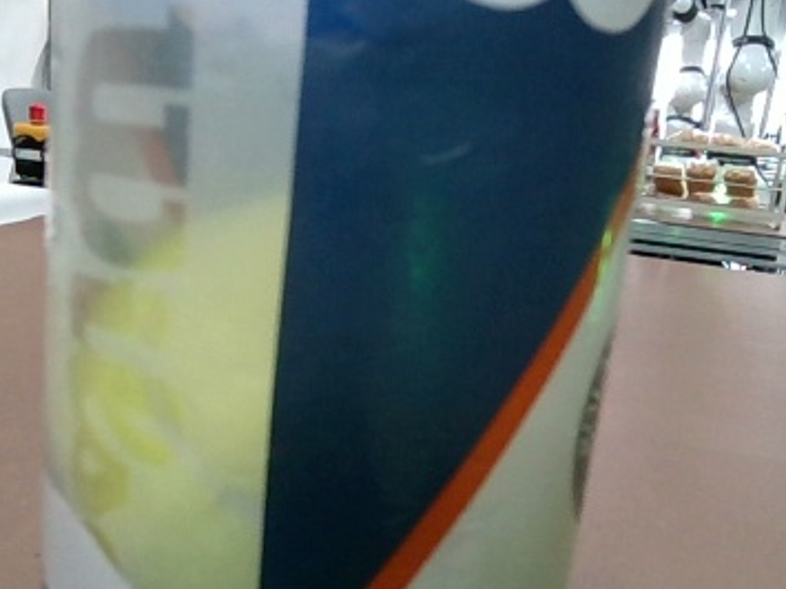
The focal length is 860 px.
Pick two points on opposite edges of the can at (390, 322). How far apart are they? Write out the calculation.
Real size ≈ 6.1 cm
Opposite edges: (52, 318), (610, 326)
Apparent size = sqrt((610 - 52)^2 + (326 - 318)^2) = 558 px
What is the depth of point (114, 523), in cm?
9.2
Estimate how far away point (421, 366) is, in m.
0.084
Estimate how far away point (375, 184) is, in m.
0.078
